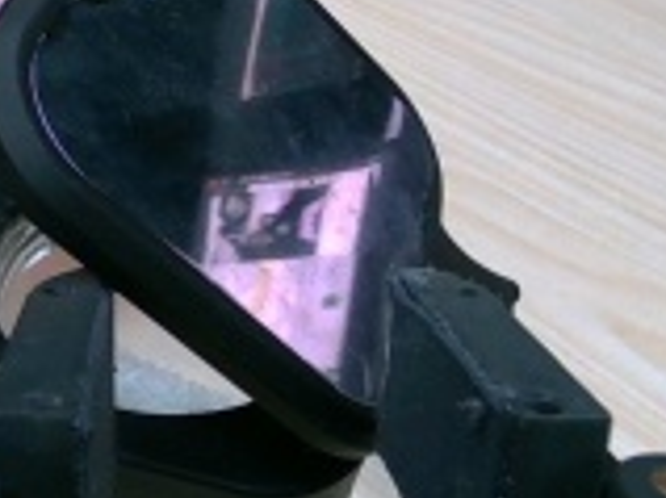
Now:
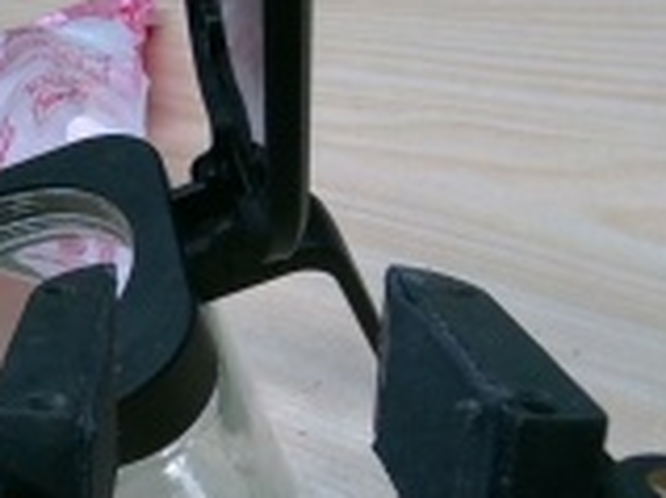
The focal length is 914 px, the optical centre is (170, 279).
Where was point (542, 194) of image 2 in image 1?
[562, 284]
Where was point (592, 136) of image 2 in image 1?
[611, 244]
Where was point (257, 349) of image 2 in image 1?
hidden
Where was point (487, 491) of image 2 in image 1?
on the gripper
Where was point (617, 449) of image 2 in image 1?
out of view
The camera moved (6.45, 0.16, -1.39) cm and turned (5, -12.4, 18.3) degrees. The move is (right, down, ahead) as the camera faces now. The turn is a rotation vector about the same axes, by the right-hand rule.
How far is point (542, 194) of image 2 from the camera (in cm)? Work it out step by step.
Match in image 1: (562, 284)
Lens distortion: small
Without the rotation = (562, 284) rotated by (-5, 12.4, -18.3) degrees = (812, 195)
Parallax in x = 812 - 542 = 270 px
Pixels from centre = 812 - 170 = 642 px
Depth = (focal length * move right - pixels from centre * move ahead) / parallax = (914 * 6.45 - 642 * (-1.39)) / 270 = (5895.3 - (-892.38)) / 270 = 6787.68 / 270 = 25.1 cm
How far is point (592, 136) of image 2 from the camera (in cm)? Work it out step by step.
Match in image 1: (611, 244)
Lens distortion: small
Without the rotation = (611, 244) rotated by (-5, 12.4, -18.3) degrees = (854, 134)
Parallax in x = 854 - 592 = 262 px
Pixels from centre = 854 - 170 = 684 px
Depth = (focal length * move right - pixels from centre * move ahead) / parallax = (914 * 6.45 - 684 * (-1.39)) / 262 = (5895.3 - (-950.76)) / 262 = 6846.06 / 262 = 26.1 cm
